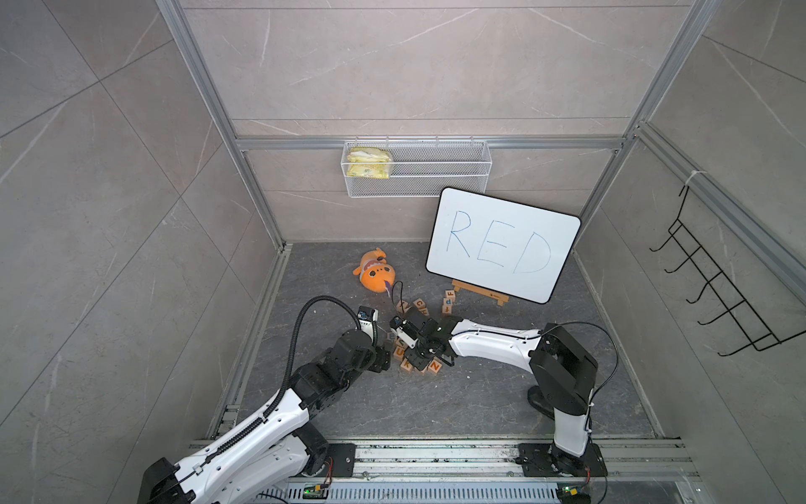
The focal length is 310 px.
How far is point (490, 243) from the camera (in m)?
0.971
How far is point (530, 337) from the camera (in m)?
0.526
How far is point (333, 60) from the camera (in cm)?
78.2
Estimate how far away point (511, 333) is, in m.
0.556
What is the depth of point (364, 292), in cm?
106.2
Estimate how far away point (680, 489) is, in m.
0.716
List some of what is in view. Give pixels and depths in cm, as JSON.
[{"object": "white wire mesh basket", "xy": [387, 167], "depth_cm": 89.4}, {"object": "white whiteboard with RED", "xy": [478, 240], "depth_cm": 97.3}, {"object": "wooden easel stand", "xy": [501, 298], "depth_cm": 101.0}, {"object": "yellow packet in basket", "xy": [372, 163], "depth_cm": 89.4}]
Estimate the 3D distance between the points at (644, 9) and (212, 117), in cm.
112.5
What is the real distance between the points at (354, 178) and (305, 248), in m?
0.457
